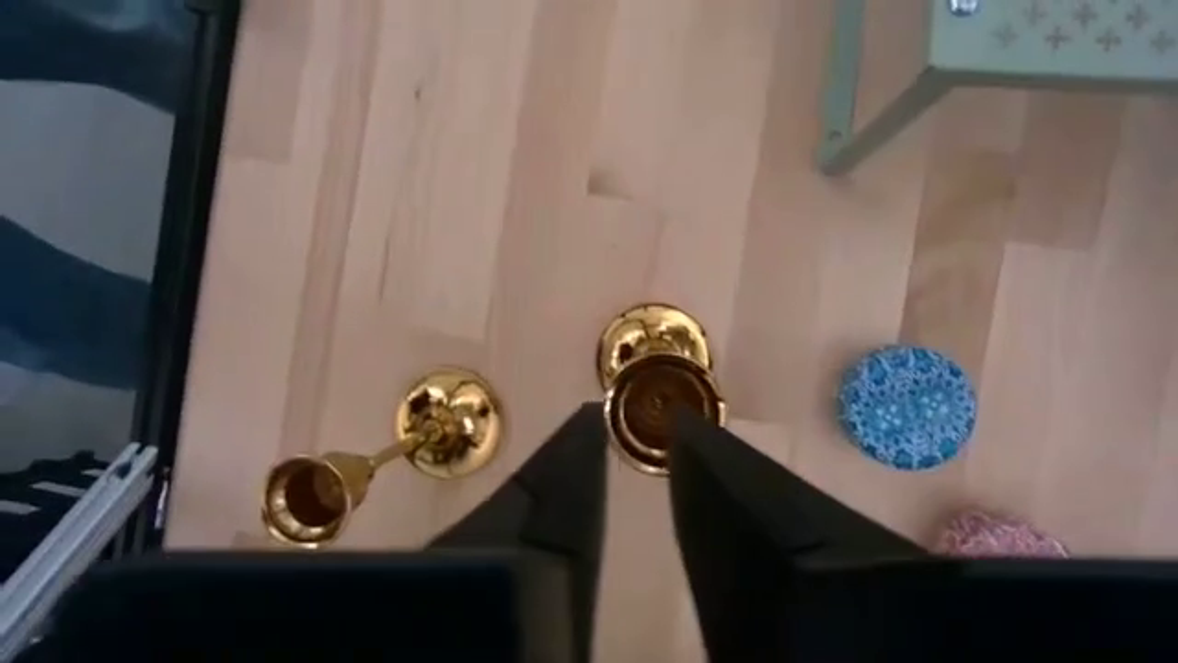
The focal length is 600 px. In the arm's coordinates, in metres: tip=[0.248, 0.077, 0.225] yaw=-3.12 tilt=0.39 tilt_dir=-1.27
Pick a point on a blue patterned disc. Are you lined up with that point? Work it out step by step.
Blue patterned disc: at (906, 393)
Going straight down, the gripper lands at: (652, 365)
Error right in the image ≈ 0.127 m
Error up in the image ≈ -0.011 m
Image right, in the arm's axes = (cos(yaw), sin(yaw)) = (cos(-3.12), sin(-3.12)) = (-1.000, -0.022)
Image up, in the arm's axes = (-sin(yaw), cos(yaw)) = (0.022, -1.000)
Move = error right × image right + error up × image up = 0.127 × (-1.000, -0.022) + (-0.011) × (0.022, -1.000) = (-0.127, 0.008) m
Goal = tip + move = (0.248, 0.077) + (-0.127, 0.008) = (0.121, 0.085) m
Length of the move = √((-0.127)² + 0.008²) = 0.127 m
Lined up (within 0.02 m)? 0.127 ≥ 0.02, so no
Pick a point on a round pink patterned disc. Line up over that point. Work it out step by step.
Round pink patterned disc: at (983, 535)
Going straight down, the gripper lands at: (652, 365)
Error right in the image ≈ 0.174 m
Error up in the image ≈ -0.087 m
Image right, in the arm's axes = (cos(yaw), sin(yaw)) = (cos(-3.12), sin(-3.12)) = (-1.000, -0.022)
Image up, in the arm's axes = (-sin(yaw), cos(yaw)) = (0.022, -1.000)
Move = error right × image right + error up × image up = 0.174 × (-1.000, -0.022) + (-0.087) × (0.022, -1.000) = (-0.176, 0.083) m
Goal = tip + move = (0.248, 0.077) + (-0.176, 0.083) = (0.072, 0.160) m
Length of the move = √((-0.176)² + 0.083²) = 0.195 m
Lined up before moving (within 0.02 m)? 0.195 ≥ 0.02, so no
